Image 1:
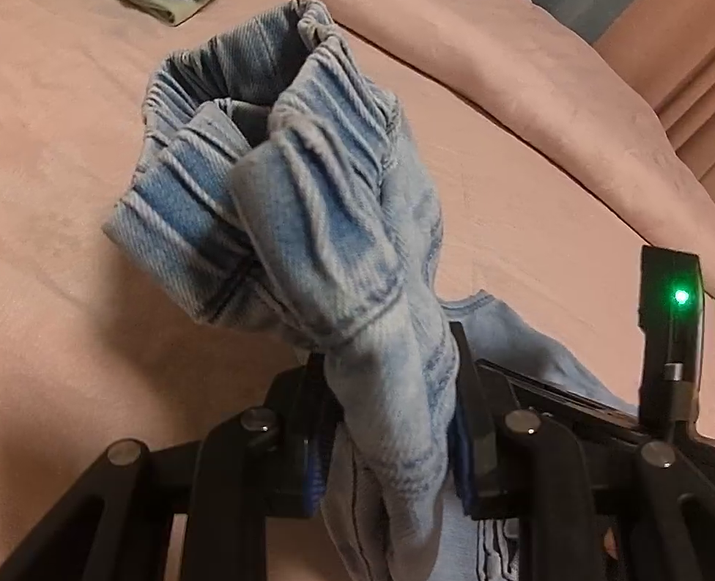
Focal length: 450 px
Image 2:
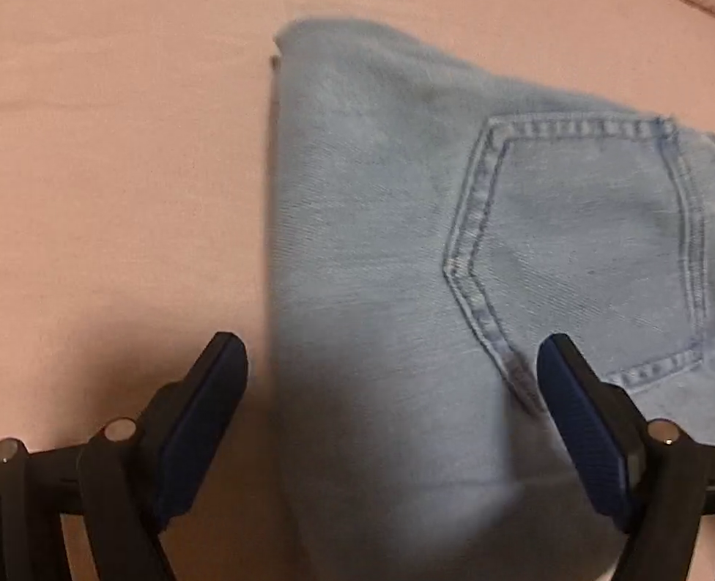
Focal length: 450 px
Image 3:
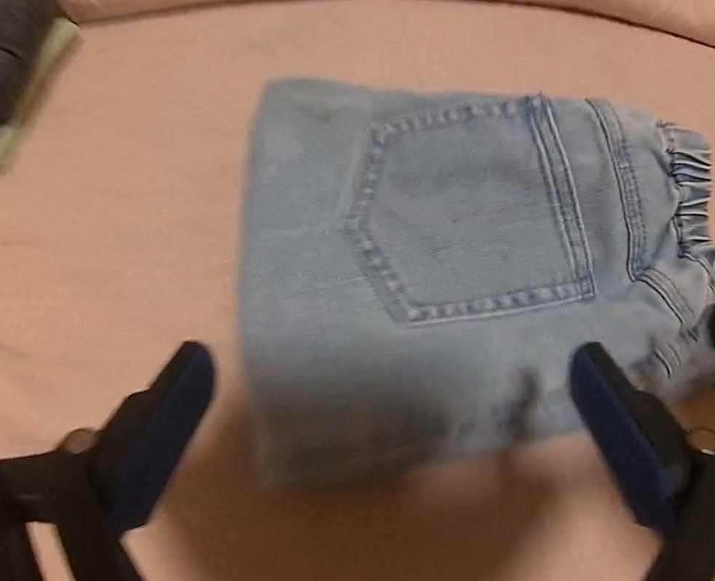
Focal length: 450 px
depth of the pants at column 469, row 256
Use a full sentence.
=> The depth of the pants at column 469, row 256 is 0.194 m.
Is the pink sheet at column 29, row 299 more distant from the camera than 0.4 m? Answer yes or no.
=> No
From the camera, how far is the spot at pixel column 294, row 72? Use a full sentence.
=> Measured from the camera, the spot at pixel column 294, row 72 is 0.277 m away.
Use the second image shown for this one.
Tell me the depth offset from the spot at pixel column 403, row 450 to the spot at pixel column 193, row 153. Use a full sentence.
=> The difference in camera distance, the spot at pixel column 193, row 153 minus the spot at pixel column 403, row 450, is 0.039 m.
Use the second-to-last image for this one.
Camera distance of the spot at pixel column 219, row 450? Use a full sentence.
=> The image puts the spot at pixel column 219, row 450 at a depth of 0.111 m.
